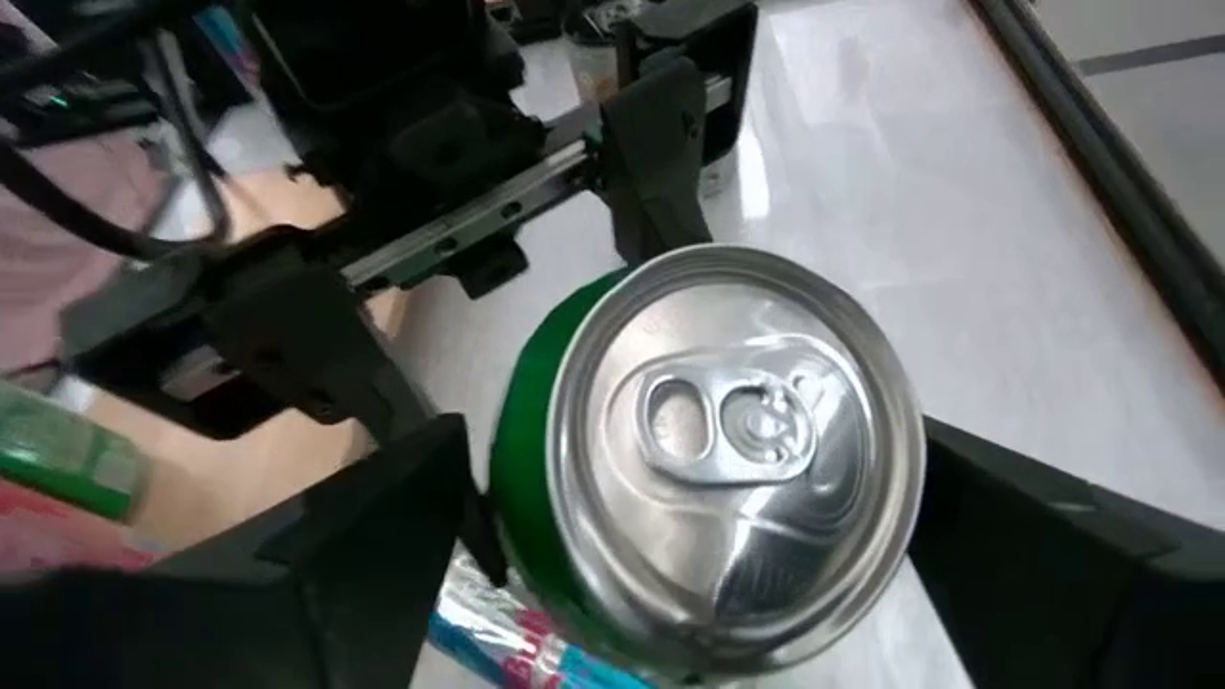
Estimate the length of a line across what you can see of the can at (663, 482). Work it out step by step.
Real size ≈ 6.5 cm
Edge pixels: (505, 540), (912, 393)
Size in pixels = √((912 − 505)² + (540 − 393)²) = 433 px
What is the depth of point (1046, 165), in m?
0.402
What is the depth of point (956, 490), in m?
0.087
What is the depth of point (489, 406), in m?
0.376
